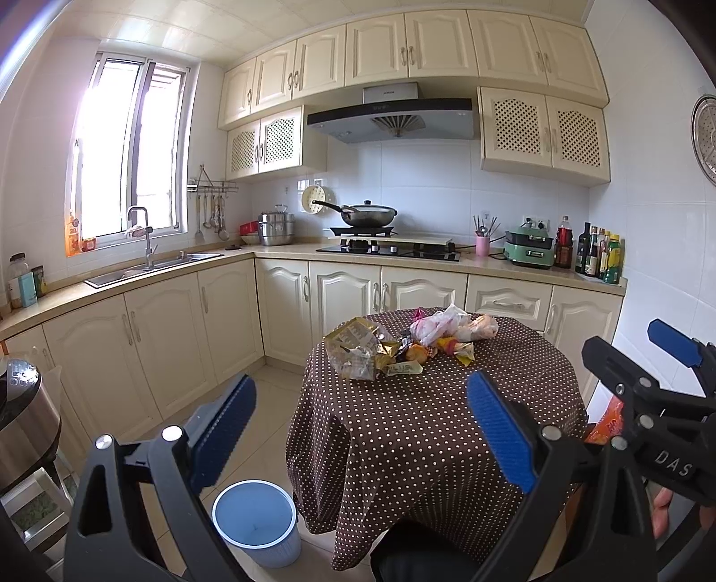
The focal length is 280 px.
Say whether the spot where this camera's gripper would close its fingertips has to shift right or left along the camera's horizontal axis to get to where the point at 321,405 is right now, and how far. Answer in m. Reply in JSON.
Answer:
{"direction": "left", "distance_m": 0.064}

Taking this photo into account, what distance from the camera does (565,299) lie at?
0.989 meters

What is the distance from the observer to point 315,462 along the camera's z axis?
46.3cm

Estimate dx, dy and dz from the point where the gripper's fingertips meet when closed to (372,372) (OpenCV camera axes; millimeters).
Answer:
(19, 83, 304)

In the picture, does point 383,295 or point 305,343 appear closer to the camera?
point 383,295

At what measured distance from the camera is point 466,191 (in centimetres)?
155.1

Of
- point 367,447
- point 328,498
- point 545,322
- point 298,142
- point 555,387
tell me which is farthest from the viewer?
point 298,142

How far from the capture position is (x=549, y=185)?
1311 millimetres

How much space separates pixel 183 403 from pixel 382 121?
1875 millimetres

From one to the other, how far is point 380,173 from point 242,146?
1.092 meters

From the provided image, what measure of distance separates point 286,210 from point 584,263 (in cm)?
204.4

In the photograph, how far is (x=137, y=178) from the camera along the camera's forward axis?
126.4 centimetres

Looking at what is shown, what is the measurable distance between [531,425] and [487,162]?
156.9cm

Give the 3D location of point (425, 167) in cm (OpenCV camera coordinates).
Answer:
(42.3, -85.7, 161.2)

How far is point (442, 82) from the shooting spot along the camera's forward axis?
1089 millimetres

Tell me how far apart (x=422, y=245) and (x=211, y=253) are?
132.5cm

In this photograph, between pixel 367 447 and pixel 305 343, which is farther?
pixel 305 343

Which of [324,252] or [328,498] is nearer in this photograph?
[328,498]

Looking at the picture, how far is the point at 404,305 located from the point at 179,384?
1.222 m

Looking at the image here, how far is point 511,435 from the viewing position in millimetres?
76

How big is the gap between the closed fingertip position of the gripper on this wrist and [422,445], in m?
0.253

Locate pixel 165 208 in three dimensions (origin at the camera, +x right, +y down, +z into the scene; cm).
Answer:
(-141.1, -66.1, 155.2)

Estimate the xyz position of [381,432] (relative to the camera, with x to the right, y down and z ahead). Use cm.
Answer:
(2.9, 17.9, 34.1)

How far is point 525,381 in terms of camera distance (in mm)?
431

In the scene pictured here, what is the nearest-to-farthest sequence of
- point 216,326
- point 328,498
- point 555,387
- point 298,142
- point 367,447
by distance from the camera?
point 367,447, point 555,387, point 328,498, point 216,326, point 298,142

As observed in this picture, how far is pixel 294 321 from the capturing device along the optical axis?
1.607m

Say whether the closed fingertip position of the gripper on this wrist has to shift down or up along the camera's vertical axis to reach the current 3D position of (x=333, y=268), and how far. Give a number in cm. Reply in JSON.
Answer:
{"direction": "up", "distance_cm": 19.2}
